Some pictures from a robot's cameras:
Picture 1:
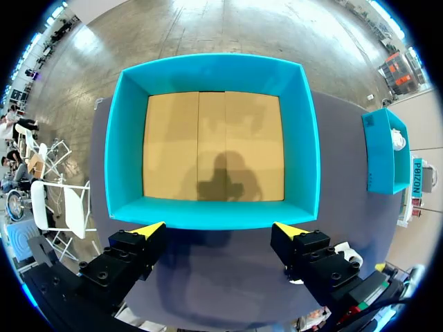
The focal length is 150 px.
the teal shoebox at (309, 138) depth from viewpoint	223mm
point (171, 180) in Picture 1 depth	338mm
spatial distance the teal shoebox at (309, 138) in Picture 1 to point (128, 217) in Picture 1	344mm
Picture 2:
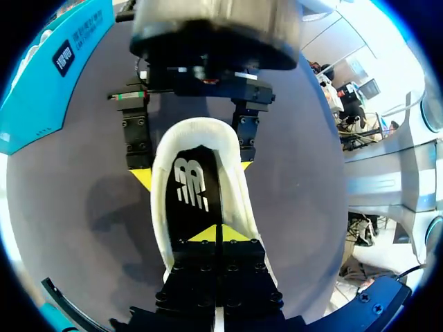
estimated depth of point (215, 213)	139mm
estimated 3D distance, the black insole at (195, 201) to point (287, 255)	208mm
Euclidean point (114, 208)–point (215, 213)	129mm
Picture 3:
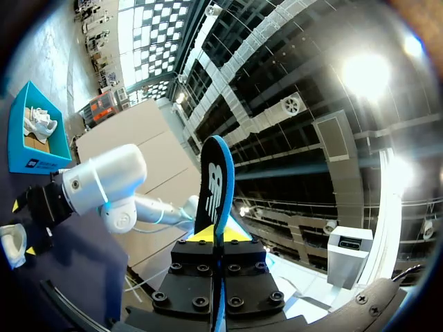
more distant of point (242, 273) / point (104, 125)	point (104, 125)
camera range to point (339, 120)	2916mm
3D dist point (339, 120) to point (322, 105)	744mm
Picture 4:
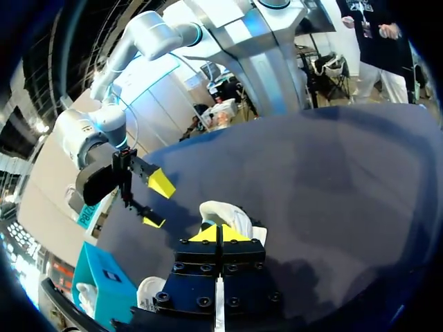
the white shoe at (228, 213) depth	184mm
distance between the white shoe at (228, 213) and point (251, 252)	114mm
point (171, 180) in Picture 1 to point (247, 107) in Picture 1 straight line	257mm
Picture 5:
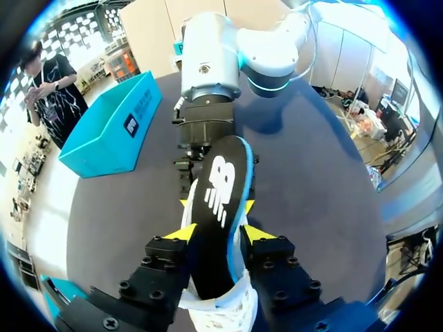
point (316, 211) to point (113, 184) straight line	506mm
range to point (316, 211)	235mm
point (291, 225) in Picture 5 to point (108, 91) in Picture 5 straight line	802mm
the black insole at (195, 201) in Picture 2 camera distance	139mm
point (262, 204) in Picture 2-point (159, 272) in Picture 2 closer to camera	point (159, 272) in Picture 2
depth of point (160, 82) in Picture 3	6798mm
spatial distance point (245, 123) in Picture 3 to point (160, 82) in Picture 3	5573mm
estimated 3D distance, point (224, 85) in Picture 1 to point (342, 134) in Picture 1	403mm
